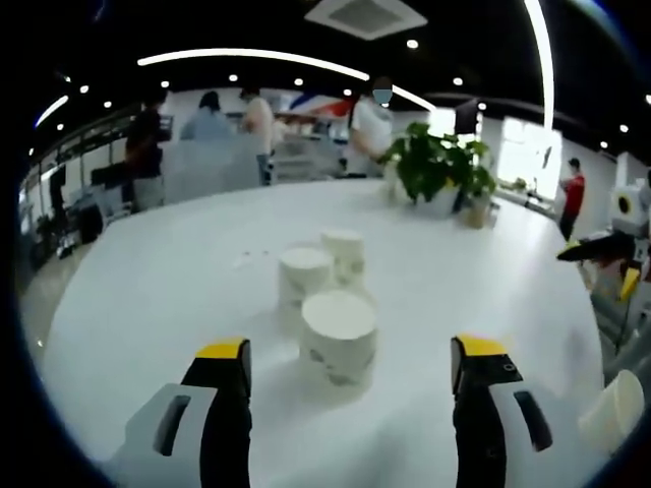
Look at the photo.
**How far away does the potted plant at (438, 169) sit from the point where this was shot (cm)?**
approximately 57.1 cm

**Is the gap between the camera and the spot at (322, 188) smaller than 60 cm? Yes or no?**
no

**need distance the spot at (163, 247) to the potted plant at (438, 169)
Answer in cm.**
approximately 75.2 cm

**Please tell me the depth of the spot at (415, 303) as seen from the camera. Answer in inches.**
approximately 11.0 in

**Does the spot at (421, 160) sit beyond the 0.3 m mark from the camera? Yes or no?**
yes

